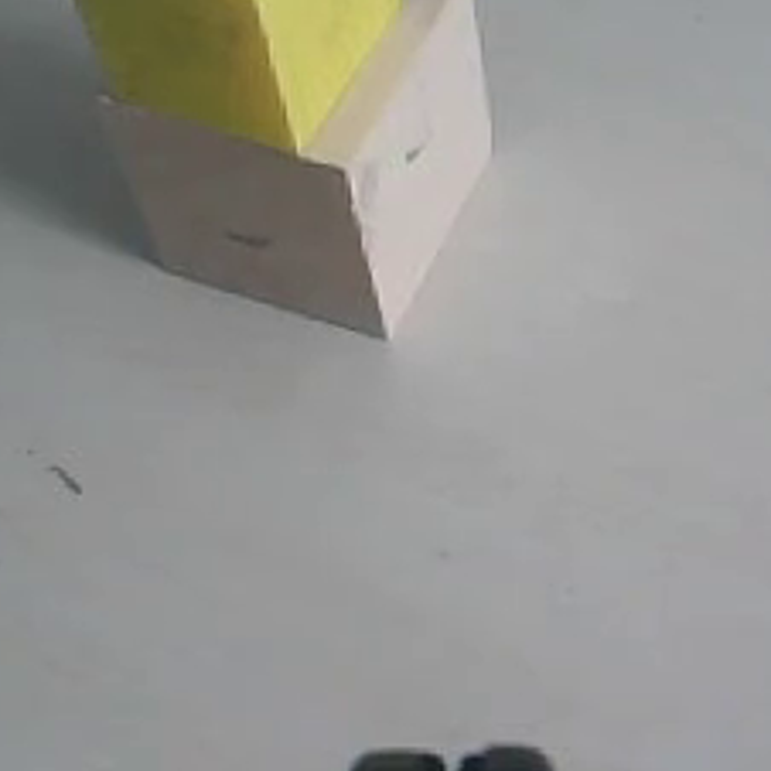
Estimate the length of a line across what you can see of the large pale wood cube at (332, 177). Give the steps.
True span ≈ 11.1 cm
Edge pixels: (162, 258), (486, 105)
Span in the image = √((486 - 162)² + (258 - 105)²) = 358 px
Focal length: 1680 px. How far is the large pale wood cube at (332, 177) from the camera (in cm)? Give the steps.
Depth = focal length × true span / span in the image = 1680 × 11.1 / 358 = 52.1 cm
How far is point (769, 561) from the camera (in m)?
0.455
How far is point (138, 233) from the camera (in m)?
0.548
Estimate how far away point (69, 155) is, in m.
0.571
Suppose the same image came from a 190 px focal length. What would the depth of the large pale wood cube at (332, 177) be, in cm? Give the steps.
Depth = focal length × true span / span in the image = 190 × 11.1 / 358 = 5.9 cm
